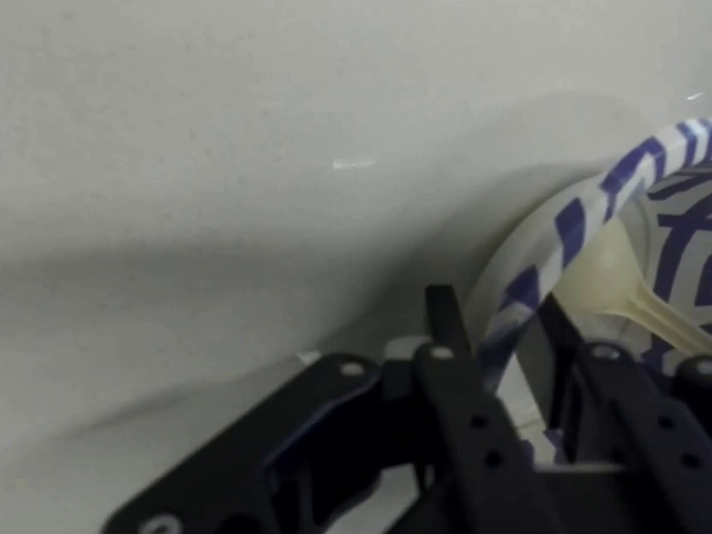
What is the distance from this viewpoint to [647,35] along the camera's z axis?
0.606 feet

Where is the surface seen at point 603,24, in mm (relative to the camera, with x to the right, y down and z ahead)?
(69, -68, 172)

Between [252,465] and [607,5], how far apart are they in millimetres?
152

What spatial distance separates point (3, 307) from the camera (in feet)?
0.38

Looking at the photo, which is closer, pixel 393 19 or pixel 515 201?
pixel 393 19

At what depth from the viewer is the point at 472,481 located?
82 millimetres

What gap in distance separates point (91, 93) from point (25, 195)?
21 mm

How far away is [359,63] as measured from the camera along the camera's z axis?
13.4 cm

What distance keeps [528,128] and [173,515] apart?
0.14 metres

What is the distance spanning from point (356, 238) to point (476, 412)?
0.07m

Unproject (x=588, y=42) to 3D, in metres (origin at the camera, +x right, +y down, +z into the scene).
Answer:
(0.065, -0.062, 0.172)

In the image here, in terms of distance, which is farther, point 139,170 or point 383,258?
point 383,258

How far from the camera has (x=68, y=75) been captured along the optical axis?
105 millimetres

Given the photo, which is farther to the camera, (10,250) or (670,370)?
(670,370)

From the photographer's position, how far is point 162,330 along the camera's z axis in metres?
0.14

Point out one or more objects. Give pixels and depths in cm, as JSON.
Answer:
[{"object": "plate", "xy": [690, 233], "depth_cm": 21.9}, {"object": "cream spoon", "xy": [600, 275], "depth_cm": 19.4}]

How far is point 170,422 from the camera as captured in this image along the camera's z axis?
149 millimetres

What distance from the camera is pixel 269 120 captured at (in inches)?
5.07
